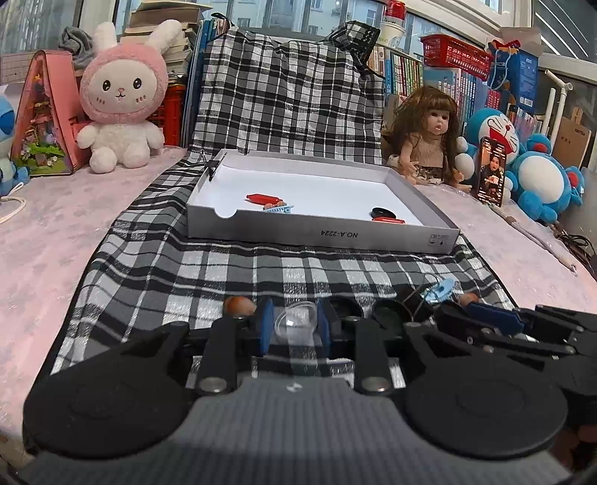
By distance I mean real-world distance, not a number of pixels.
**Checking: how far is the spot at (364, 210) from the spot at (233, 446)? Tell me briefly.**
Around 34.4 centimetres.

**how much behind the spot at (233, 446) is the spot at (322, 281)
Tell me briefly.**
Something like 18.4 centimetres.

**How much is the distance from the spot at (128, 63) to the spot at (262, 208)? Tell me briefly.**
33.3 centimetres or so.

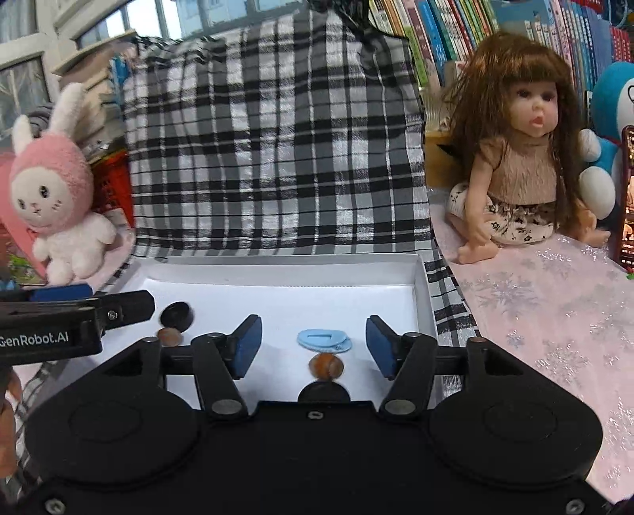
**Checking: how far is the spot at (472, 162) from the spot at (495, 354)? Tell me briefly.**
Around 26.7 centimetres.

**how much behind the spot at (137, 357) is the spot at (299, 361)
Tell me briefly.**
Something like 12.3 centimetres.

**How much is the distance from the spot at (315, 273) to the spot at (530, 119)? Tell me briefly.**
25.1 centimetres or so.

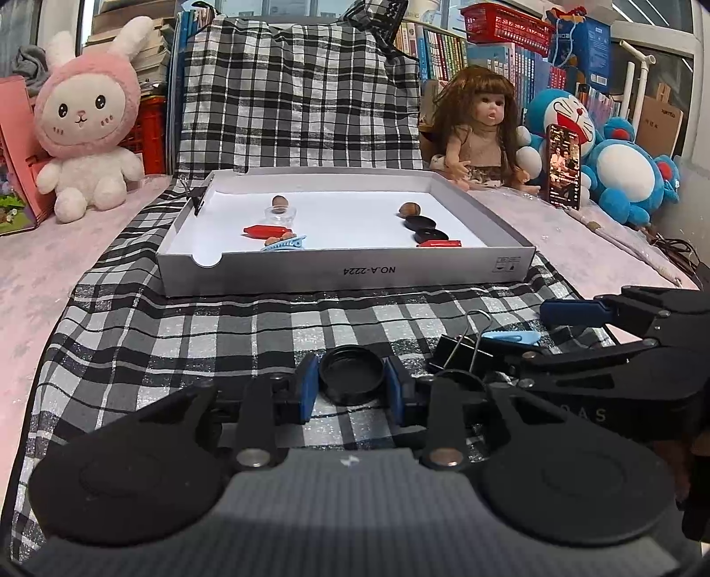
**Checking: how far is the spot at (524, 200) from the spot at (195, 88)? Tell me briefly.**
Around 55.1 centimetres.

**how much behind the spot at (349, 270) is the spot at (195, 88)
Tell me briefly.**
Something like 16.4 centimetres.

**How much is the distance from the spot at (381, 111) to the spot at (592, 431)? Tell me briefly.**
53.5 centimetres or so.

